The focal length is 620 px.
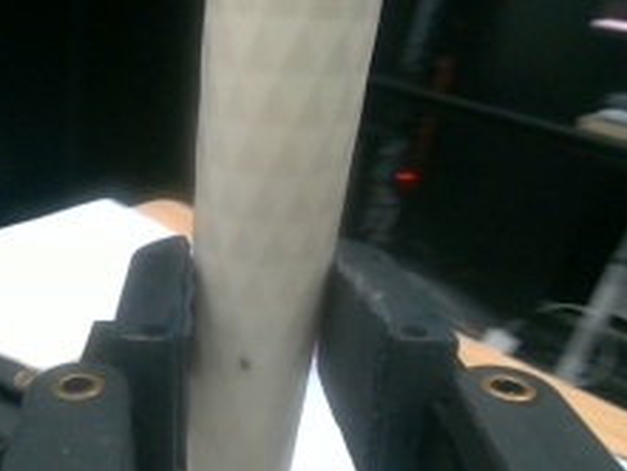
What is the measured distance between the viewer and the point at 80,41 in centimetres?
132.9

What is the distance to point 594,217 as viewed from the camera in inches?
68.73

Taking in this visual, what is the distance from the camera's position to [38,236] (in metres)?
0.56

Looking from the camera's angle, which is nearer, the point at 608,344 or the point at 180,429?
the point at 180,429

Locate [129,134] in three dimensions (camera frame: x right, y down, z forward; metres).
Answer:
(-0.463, -0.254, 1.512)

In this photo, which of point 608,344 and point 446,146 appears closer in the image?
point 608,344

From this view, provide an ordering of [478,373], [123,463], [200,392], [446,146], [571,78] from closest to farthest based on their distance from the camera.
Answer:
[123,463] < [478,373] < [200,392] < [571,78] < [446,146]

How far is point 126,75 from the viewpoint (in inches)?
57.14

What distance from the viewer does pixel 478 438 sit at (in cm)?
6.8

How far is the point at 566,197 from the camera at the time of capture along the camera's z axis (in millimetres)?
1781

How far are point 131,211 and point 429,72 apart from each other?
4.632ft

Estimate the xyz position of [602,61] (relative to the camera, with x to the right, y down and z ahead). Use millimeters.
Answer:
(685, -418, 1655)

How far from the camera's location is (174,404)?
7.6 cm

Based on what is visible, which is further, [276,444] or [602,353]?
[602,353]

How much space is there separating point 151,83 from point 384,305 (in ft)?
5.04

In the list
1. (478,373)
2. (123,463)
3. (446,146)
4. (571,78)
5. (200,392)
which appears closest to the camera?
(123,463)

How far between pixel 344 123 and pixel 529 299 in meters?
1.90

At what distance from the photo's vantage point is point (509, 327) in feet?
6.15

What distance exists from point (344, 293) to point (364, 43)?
0.113 ft

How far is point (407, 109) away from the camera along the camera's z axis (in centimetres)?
200.2

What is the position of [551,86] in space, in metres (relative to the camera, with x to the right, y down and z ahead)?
(0.596, -0.378, 1.727)
